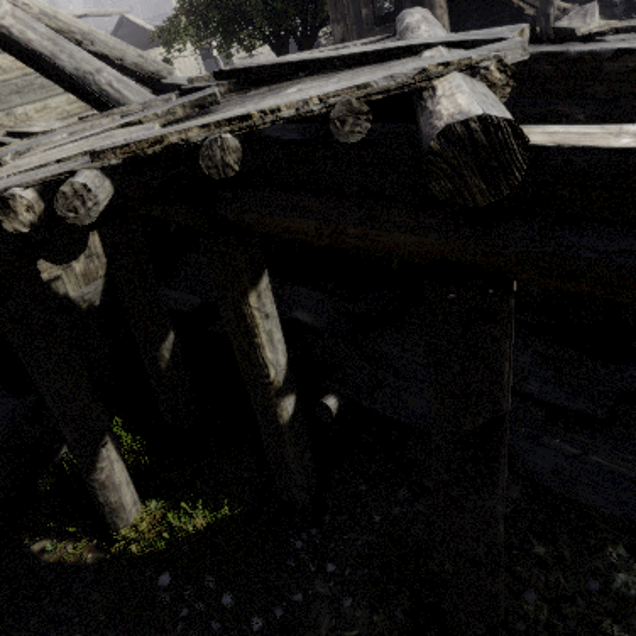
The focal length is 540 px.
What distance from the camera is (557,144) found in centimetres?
270

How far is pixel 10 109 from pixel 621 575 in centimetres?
974

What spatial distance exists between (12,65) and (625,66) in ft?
23.6

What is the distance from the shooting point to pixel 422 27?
177 inches

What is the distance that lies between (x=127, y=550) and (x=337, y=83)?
6321 mm

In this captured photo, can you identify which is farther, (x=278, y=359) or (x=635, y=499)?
(x=278, y=359)

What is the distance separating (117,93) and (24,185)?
2820 mm

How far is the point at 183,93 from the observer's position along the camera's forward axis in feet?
15.3

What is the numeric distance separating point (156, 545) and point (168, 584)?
0.58 metres

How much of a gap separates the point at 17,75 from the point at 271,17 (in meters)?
14.7

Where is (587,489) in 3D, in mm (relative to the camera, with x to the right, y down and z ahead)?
(2075, 1313, 4702)

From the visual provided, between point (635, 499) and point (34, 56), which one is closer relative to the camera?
point (635, 499)

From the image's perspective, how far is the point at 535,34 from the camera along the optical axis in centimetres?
508

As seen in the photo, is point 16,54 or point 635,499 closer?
point 635,499

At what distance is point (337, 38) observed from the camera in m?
12.8

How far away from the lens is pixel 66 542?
7.69 m

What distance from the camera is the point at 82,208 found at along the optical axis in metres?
2.65

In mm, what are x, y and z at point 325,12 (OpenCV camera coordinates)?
(238, -13180, 22295)

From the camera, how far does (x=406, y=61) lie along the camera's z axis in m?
3.52

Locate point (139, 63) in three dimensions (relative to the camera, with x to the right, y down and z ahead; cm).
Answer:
(-286, -407, 799)

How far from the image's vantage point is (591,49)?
180 inches
